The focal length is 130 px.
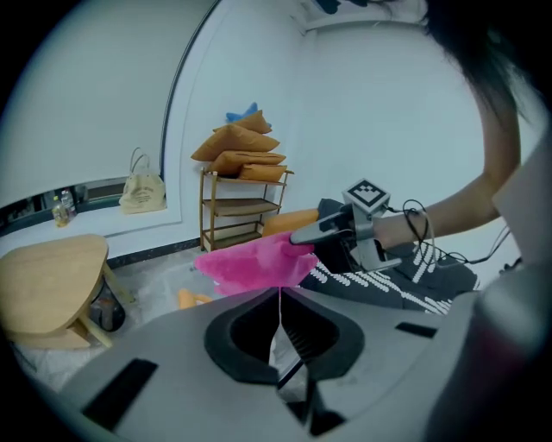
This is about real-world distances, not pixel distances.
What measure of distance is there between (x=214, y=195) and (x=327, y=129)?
1.097 metres

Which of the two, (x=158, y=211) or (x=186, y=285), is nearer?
(x=186, y=285)

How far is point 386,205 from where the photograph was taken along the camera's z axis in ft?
0.605

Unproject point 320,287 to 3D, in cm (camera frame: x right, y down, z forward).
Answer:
(19.7, 29.9, 54.4)

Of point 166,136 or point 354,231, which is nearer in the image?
point 354,231

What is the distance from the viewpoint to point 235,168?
803mm

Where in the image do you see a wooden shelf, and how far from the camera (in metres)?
(240,207), 1.004 metres

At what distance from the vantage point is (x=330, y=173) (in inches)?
41.47

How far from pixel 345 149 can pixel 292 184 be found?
597 millimetres

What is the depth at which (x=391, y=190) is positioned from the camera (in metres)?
0.777

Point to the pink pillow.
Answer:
(254,264)

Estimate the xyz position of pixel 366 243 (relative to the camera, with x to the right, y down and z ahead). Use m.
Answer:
(0.134, 0.033, 0.173)

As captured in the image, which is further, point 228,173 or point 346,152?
point 346,152

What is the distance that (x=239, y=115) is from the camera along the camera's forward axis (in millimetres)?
807

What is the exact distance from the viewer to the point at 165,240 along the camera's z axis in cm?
83.3

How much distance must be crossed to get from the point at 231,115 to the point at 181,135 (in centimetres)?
39.6

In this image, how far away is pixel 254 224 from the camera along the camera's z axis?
1458mm

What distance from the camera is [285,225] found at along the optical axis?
0.729 meters

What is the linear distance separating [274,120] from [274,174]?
0.600 m
